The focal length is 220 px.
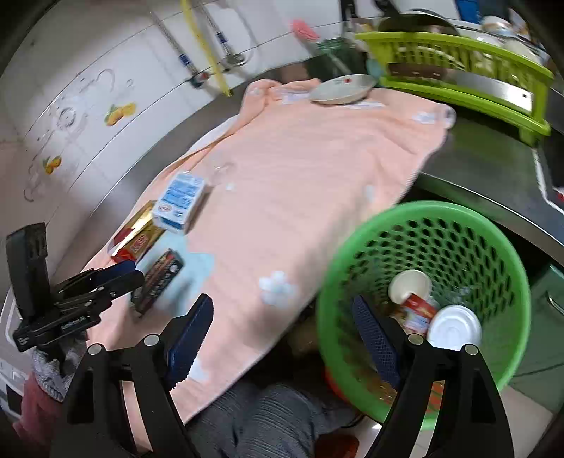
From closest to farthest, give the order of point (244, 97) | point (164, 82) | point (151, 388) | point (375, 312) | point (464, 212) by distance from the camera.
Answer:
point (151, 388)
point (375, 312)
point (464, 212)
point (164, 82)
point (244, 97)

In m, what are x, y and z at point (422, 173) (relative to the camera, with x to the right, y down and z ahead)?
(0.192, -0.091, 0.241)

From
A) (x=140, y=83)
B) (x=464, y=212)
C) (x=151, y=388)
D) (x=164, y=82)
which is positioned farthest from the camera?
(x=164, y=82)

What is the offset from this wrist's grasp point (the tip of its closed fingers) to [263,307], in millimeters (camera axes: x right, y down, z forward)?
(-20, 35, 96)

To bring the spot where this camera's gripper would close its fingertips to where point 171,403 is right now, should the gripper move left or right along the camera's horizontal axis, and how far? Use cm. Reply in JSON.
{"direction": "left", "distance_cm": 3.4}

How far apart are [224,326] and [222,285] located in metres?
0.053

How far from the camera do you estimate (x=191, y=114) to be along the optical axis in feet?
1.766

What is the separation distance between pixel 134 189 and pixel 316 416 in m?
0.683

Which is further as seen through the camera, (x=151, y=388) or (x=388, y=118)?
(x=388, y=118)

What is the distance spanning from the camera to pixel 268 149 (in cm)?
41.3

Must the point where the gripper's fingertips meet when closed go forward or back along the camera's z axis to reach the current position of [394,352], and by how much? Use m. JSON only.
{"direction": "back", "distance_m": 0.064}

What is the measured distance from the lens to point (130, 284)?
0.174 metres

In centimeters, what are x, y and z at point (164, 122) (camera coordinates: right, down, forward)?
(-34.0, -34.3, 49.8)

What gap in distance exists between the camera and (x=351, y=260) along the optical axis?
262mm

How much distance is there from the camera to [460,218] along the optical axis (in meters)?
0.217

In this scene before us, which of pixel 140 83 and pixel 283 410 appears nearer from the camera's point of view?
pixel 283 410

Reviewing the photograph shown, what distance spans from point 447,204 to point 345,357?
23.1cm

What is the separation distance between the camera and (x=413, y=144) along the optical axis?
256 mm

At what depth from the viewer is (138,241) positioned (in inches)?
13.74

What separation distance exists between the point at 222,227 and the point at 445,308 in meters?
0.355

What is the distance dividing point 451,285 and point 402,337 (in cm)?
33.9

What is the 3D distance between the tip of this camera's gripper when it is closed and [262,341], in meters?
0.126

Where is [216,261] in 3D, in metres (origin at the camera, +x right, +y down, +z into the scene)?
(-0.087, 0.029, 0.280)

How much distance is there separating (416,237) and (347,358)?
7.91 inches

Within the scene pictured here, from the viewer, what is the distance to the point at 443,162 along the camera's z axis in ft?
0.766

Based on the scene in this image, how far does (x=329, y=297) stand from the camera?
23.3 centimetres

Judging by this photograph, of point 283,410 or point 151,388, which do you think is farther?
point 283,410
